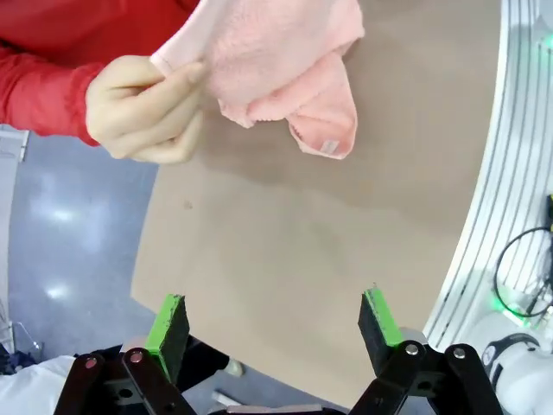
Query: Tell me the distance from the viewpoint to point (42, 142). (Unit: cm)
Result: Around 225.0 centimetres
Query: Distance of point (359, 35) from the lens? (Unit: cm)
Result: Around 46.6 centimetres
Query: How big is the depth gap between point (152, 156) and point (117, 79)? (Unit: cm)
Result: Around 3.4 centimetres
Query: What's the depth to point (45, 51)? (Unit: cm)
Result: Around 36.6 centimetres
Query: What's the range from the camera to point (136, 182)? (Unit: cm)
Result: Around 178.9 centimetres
Query: Depth reading at point (28, 211)? (Unit: cm)
Result: Around 229.3 centimetres
